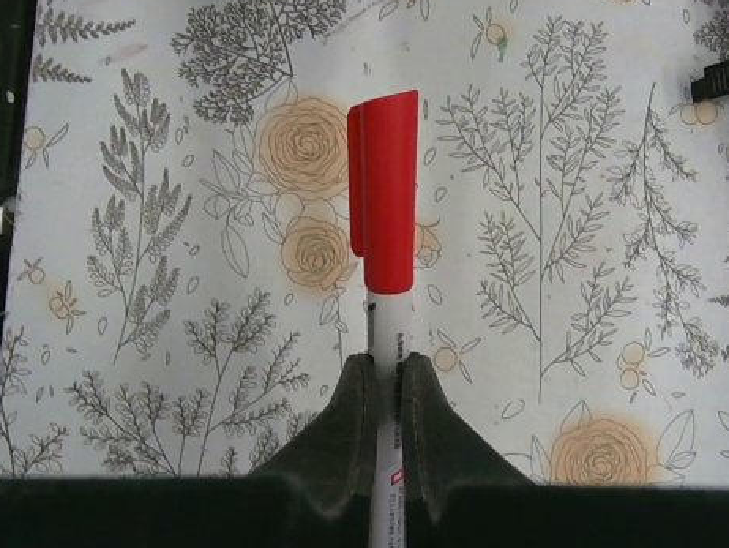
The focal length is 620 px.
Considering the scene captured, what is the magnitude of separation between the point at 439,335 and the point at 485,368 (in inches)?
0.88

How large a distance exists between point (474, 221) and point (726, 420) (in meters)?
0.132

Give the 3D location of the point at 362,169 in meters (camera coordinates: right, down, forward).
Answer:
(0.000, -0.021, 0.127)

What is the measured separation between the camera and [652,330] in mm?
244

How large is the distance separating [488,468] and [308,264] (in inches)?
6.58

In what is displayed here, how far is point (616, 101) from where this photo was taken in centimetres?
24.9

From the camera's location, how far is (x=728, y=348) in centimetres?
24.4

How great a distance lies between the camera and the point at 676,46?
9.88 inches

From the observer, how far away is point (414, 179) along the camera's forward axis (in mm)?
128

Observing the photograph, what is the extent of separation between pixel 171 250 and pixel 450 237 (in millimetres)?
108

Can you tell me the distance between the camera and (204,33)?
0.246 m

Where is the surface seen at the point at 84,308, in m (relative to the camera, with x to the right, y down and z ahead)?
(-0.105, 0.013, 0.238)

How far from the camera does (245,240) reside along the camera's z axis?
0.241m

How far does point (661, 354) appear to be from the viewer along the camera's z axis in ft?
0.798

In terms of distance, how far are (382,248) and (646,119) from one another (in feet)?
0.570

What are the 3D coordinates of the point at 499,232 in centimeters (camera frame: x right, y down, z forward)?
(5.4, -1.6, 24.4)

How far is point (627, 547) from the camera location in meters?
0.033

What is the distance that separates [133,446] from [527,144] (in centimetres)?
19.2
